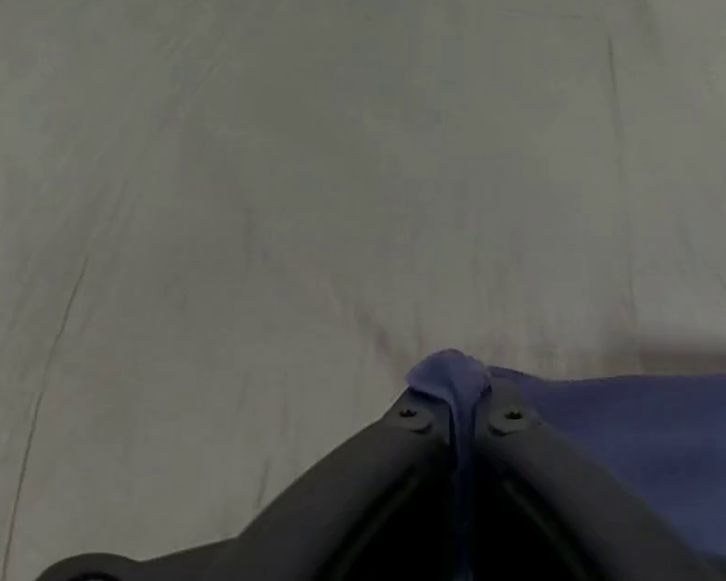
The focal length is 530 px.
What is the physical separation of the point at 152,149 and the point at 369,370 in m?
0.193

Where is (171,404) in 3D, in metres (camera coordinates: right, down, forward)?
(-0.087, 0.054, 0.232)

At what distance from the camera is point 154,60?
353 mm

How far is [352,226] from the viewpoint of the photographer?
0.265 metres

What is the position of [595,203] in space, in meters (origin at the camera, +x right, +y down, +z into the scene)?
(0.121, -0.043, 0.253)

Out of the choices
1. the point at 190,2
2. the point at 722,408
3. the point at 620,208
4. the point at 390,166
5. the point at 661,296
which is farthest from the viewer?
the point at 190,2

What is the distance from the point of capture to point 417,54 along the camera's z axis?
0.322 m

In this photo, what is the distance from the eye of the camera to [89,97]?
34.0 centimetres

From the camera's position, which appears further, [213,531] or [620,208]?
[620,208]

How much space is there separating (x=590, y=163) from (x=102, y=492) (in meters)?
0.297

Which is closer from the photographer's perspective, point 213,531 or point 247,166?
point 213,531

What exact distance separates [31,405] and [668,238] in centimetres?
33.4

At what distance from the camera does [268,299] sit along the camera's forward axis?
251mm

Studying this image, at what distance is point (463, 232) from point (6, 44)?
46.6cm

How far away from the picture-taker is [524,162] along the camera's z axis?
0.271m

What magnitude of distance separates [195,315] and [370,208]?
10.3cm

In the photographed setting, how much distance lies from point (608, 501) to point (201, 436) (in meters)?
0.190

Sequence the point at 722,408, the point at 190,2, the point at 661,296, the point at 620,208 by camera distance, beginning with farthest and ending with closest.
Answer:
the point at 190,2 → the point at 620,208 → the point at 661,296 → the point at 722,408

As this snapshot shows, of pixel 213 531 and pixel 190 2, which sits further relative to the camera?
pixel 190 2

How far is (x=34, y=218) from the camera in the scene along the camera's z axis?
0.958 ft

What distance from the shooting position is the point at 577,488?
0.073 meters

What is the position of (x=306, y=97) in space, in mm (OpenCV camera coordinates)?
(-38, -118, 313)

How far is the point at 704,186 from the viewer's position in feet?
0.814
